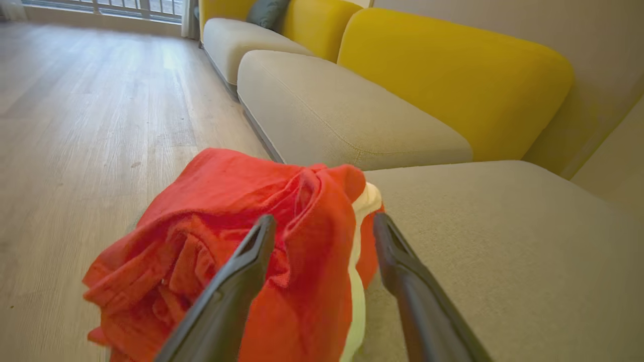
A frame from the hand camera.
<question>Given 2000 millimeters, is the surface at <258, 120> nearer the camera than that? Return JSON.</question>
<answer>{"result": true}</answer>
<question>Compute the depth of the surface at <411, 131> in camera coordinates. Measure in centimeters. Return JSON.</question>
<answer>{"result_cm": 73.4}</answer>
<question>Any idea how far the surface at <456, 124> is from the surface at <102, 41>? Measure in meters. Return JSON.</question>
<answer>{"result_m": 2.968}</answer>
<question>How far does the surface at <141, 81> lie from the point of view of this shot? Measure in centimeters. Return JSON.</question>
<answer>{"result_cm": 158.5}</answer>
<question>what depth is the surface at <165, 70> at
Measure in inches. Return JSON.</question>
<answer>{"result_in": 72.9}</answer>
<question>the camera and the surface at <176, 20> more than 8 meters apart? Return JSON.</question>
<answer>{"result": false}</answer>
